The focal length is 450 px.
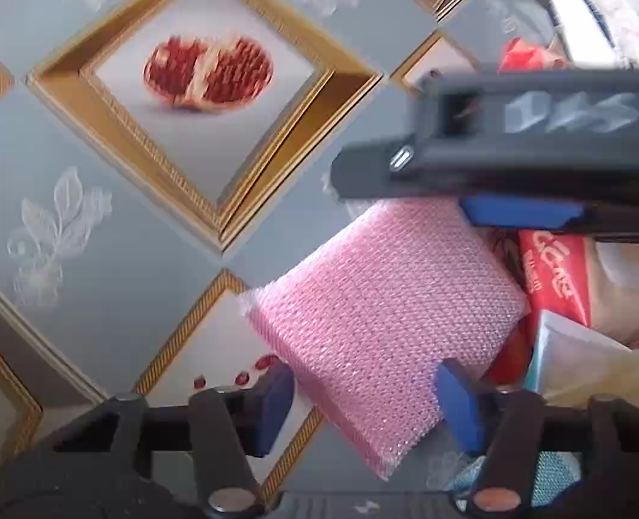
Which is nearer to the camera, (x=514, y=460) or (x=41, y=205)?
(x=514, y=460)

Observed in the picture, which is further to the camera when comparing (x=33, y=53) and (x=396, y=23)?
(x=396, y=23)

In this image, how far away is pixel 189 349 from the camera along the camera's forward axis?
164 millimetres

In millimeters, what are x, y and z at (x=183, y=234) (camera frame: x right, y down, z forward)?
(-55, -10, 176)

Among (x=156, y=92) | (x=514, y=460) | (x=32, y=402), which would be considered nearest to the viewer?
(x=514, y=460)

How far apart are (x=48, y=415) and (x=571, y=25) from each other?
41.2 centimetres

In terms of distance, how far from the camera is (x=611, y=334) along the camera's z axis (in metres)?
0.18

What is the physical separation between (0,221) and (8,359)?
56 millimetres

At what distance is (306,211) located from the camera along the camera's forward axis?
0.20m

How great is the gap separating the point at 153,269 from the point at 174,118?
0.07 metres

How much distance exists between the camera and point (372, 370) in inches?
6.16

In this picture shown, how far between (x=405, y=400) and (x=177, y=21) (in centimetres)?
20.9

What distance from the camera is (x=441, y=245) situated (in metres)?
0.17

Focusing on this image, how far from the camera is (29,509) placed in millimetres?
50

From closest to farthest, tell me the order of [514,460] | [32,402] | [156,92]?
[514,460] → [32,402] → [156,92]

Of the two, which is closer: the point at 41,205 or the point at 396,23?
the point at 41,205

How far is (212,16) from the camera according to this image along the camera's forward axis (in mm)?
208

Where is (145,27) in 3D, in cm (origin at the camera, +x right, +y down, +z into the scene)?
(-9.1, -11.6, 19.4)

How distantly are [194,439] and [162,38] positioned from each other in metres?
0.19

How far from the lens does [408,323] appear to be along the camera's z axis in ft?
0.52

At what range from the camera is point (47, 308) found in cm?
15.0

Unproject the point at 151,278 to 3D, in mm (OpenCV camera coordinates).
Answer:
(-66, 7, 167)

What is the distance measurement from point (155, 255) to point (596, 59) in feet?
1.02
